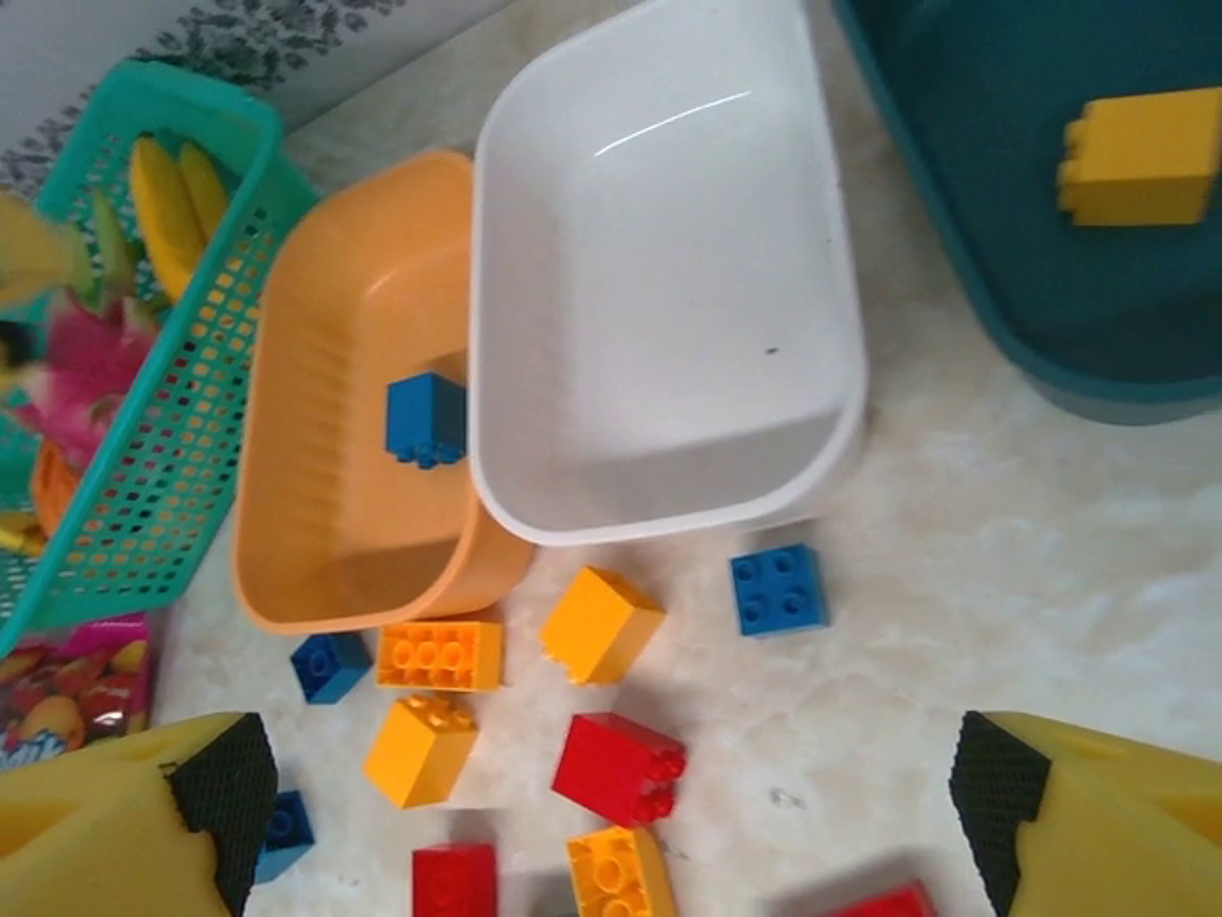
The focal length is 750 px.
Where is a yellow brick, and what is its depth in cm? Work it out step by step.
Pixel: (422, 746)
Edge pixels: (380, 733), (459, 772)
Span in pixels = sqrt((459 - 380)^2 + (772 - 733)^2) = 88 px
Physical span ≈ 4.2 cm
Depth = focal length * physical span / span in pixels = 750 * 4.2 / 88 = 35.8 cm
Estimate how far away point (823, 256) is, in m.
0.333
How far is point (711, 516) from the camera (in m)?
0.259
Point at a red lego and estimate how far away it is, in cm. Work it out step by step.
Pixel: (617, 768)
Edge pixels: (566, 746), (674, 795)
Span in pixels = sqrt((674 - 566)^2 + (795 - 746)^2) = 119 px
Physical span ≈ 4.8 cm
Depth = focal length * physical span / span in pixels = 750 * 4.8 / 119 = 30.3 cm
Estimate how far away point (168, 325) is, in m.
0.398
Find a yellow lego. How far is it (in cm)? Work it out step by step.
Pixel: (1138, 167)
Edge pixels: (1139, 96), (1139, 224)
Span in pixels = 224 - 96 = 128 px
Physical span ≈ 4.3 cm
Depth = focal length * physical span / span in pixels = 750 * 4.3 / 128 = 25.2 cm
